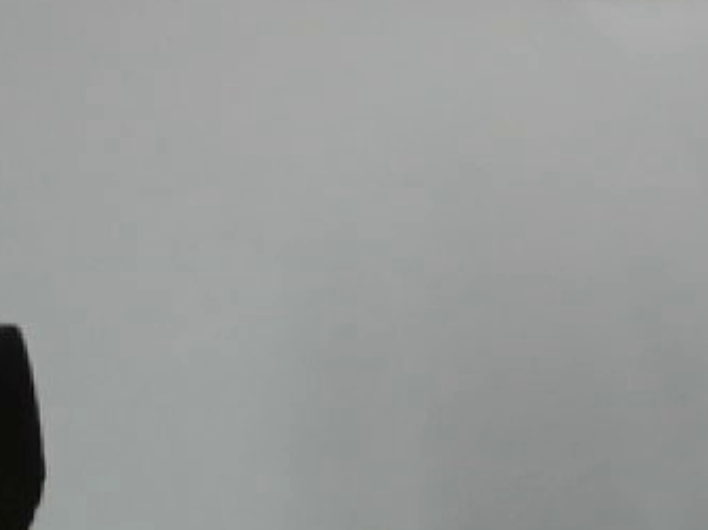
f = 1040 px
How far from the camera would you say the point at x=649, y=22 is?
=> 49.0 cm
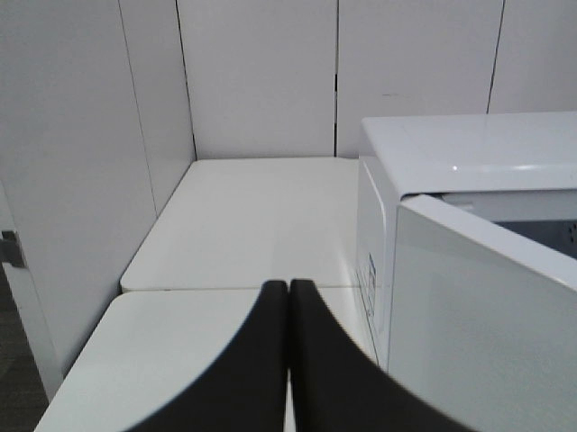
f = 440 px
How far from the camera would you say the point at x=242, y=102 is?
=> 110.5 cm
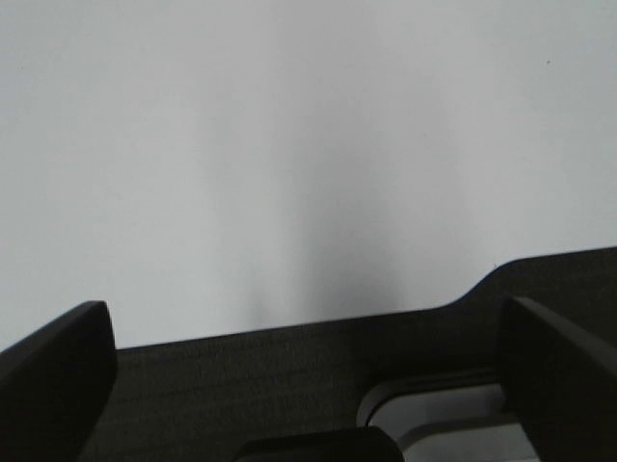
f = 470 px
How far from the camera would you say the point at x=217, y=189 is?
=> 32.4 cm
